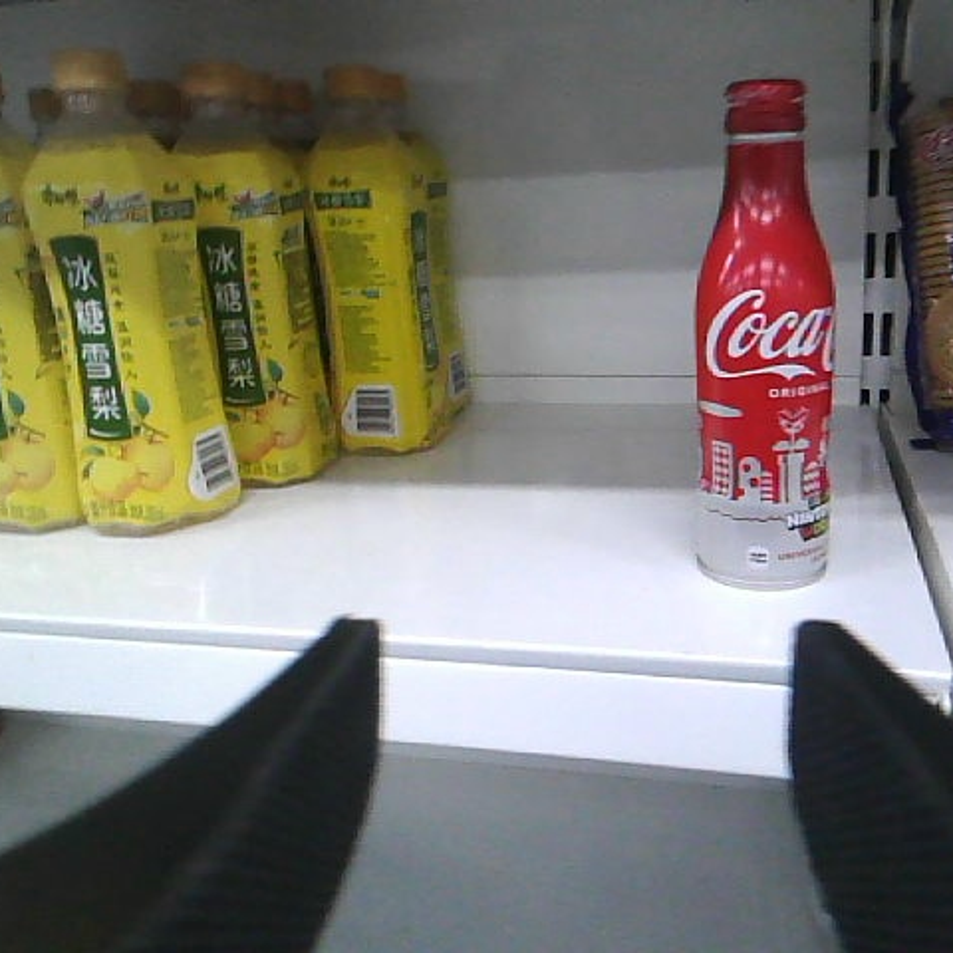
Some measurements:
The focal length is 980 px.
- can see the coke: yes
